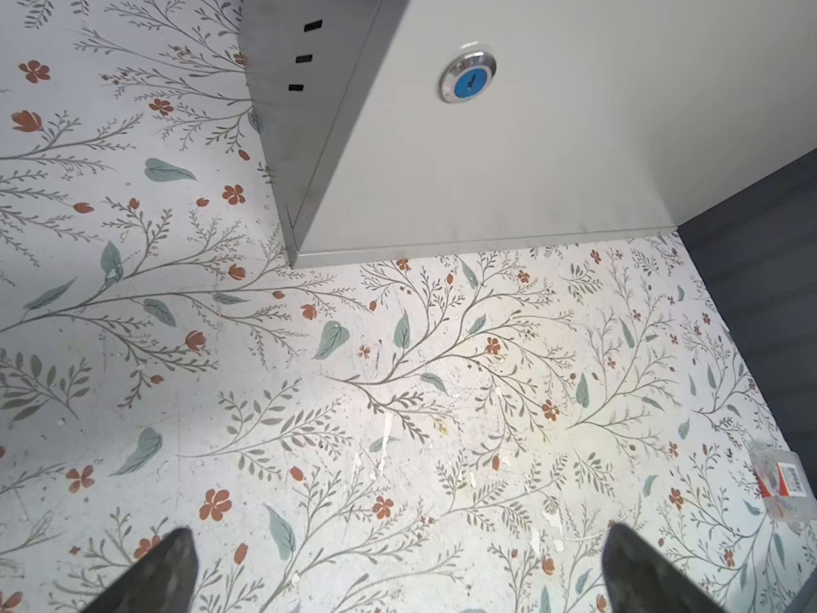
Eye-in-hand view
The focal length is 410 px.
Q1. my fingertips and the round lock at (468, 78): how far apart? Use cm. Return JSON.
A1. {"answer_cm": 17.7}

